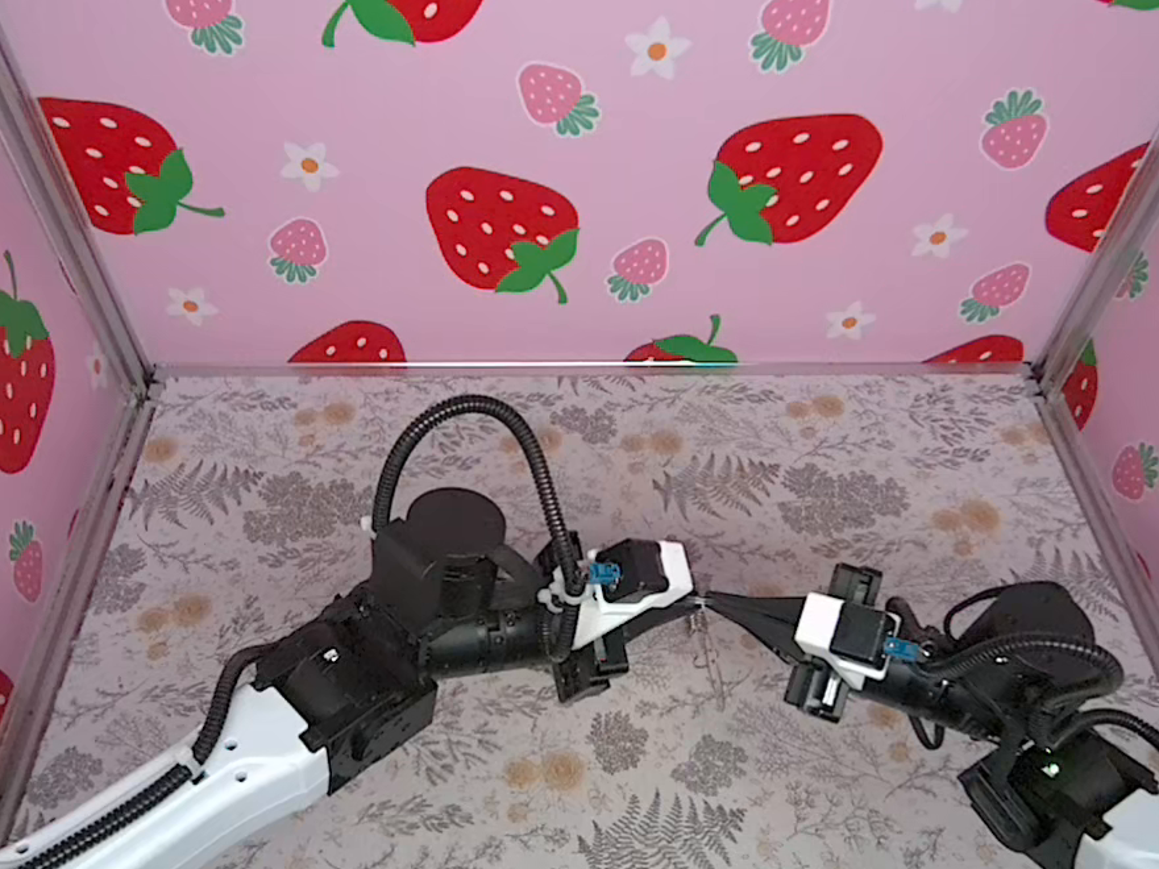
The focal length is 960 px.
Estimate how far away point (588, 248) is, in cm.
113.8
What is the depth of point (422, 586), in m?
0.518
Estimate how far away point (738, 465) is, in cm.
114.3
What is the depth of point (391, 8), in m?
0.922
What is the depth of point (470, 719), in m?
0.942
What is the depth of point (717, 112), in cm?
100.8
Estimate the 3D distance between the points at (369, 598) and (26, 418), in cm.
67.3
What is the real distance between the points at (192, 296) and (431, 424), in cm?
81.2
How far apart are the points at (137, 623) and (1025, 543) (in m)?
0.972
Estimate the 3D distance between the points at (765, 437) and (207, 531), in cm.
66.5
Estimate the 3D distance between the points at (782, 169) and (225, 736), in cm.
85.2
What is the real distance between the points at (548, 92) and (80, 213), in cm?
54.5
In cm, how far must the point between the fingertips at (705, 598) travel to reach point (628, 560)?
13.6
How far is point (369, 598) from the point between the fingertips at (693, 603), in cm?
22.9
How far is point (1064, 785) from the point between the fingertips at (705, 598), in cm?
23.7
